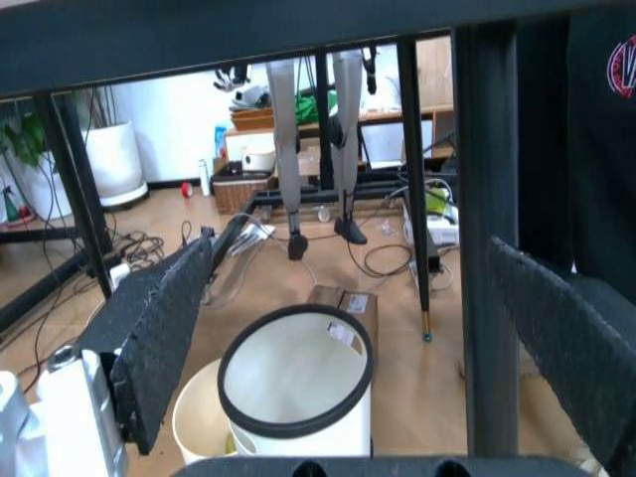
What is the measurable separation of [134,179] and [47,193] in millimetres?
626

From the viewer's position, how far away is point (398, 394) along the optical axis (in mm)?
963

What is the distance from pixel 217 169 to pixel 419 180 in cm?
194.8

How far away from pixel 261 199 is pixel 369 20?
1879 mm

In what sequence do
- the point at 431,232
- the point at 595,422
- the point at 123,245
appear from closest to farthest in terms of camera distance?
1. the point at 595,422
2. the point at 431,232
3. the point at 123,245

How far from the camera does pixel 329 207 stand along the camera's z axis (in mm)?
2030

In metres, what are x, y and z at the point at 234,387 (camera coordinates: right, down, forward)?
(-0.123, 0.165, 0.480)

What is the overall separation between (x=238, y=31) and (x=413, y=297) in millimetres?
1252

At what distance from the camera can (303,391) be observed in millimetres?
595

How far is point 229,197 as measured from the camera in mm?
2235

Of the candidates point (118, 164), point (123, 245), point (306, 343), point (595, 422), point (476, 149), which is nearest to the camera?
point (595, 422)

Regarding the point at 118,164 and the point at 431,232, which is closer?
the point at 431,232

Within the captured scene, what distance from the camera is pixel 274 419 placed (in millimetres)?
578

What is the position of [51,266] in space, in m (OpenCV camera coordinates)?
(-1.562, 0.116, 1.862)

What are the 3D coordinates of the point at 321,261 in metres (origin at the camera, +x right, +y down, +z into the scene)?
(0.030, 0.082, 1.655)

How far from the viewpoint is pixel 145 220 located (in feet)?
7.67

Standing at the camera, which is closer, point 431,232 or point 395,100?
point 431,232

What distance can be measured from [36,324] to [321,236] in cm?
141.3

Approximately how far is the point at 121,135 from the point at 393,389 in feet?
8.09

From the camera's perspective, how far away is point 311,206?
2063 mm

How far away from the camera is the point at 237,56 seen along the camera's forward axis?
0.649 ft

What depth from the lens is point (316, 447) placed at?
382 millimetres

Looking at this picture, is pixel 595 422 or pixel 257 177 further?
pixel 257 177
